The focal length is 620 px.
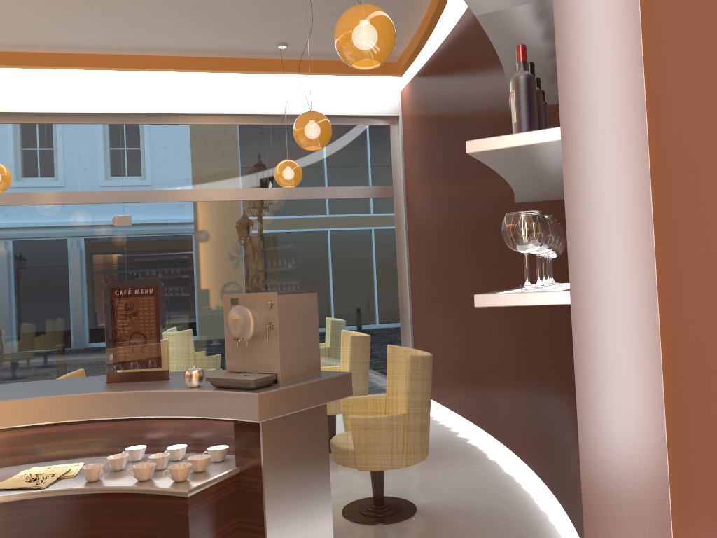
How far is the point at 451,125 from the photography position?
5.98 metres

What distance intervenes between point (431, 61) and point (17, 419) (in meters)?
5.44

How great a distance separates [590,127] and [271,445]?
1487mm

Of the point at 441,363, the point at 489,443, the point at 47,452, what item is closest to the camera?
the point at 47,452

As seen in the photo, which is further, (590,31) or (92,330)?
(92,330)

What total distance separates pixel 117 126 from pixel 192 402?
5655 mm

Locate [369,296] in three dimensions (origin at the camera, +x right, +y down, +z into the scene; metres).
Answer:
(0.13, 0.34, 7.60)

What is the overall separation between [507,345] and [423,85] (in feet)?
10.9

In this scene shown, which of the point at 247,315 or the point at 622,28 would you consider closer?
the point at 622,28

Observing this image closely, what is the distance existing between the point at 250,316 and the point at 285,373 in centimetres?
25

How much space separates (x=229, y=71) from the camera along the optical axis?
22.4ft

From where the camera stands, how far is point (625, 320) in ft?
5.01

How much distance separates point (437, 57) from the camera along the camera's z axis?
20.8ft

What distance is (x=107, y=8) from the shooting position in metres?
5.50

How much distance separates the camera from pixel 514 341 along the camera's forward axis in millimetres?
4581

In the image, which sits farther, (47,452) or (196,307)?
(196,307)

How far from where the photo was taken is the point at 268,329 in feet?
7.46

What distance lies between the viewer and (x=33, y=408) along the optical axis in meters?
2.26

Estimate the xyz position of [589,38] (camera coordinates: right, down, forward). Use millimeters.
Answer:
(581, -581, 1563)

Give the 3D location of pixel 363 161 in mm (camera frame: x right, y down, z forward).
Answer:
(65, -1323, 7644)

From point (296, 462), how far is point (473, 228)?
3585mm

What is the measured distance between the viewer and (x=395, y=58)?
7.10 meters

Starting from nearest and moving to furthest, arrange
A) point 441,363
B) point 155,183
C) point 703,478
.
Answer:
1. point 703,478
2. point 441,363
3. point 155,183
